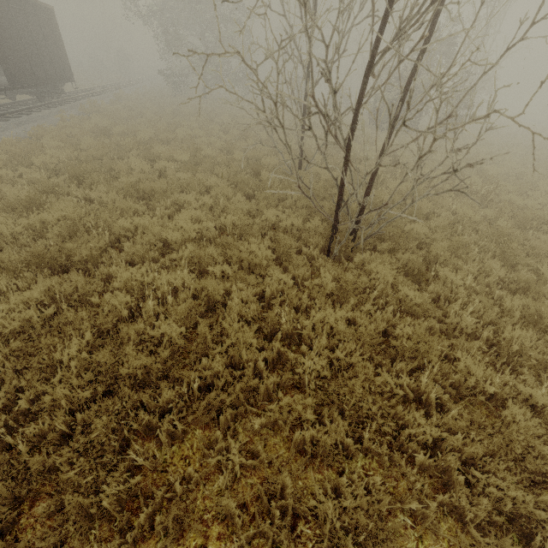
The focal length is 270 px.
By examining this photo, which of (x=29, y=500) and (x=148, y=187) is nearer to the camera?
(x=29, y=500)

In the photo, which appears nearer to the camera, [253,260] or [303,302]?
[303,302]

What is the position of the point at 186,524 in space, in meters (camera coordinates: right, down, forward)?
(-0.74, 2.10, 2.30)

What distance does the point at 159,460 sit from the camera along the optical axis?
280cm

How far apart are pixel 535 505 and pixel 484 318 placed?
8.27 feet

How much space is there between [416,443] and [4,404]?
4327mm

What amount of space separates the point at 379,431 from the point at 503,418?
1.41 meters

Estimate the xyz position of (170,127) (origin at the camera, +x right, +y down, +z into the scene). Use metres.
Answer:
(-5.35, -7.62, 14.21)

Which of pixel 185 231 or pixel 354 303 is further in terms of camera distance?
pixel 185 231

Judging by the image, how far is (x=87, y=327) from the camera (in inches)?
143

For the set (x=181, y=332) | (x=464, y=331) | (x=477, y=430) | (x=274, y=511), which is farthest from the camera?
(x=464, y=331)

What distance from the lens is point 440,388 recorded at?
3.35 metres

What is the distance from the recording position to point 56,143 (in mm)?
10305

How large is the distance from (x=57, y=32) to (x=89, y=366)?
77.0ft

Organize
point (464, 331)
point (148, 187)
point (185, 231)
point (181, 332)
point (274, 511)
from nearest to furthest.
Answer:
point (274, 511) → point (181, 332) → point (464, 331) → point (185, 231) → point (148, 187)

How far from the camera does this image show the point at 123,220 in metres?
5.93

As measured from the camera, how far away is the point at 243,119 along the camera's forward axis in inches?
712

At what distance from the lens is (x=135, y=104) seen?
21.8m

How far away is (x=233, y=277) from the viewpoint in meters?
4.90

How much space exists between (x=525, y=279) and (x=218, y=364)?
19.6ft

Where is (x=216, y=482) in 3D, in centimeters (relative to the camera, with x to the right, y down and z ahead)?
(-57, 204, 269)

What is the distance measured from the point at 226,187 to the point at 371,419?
21.3 feet
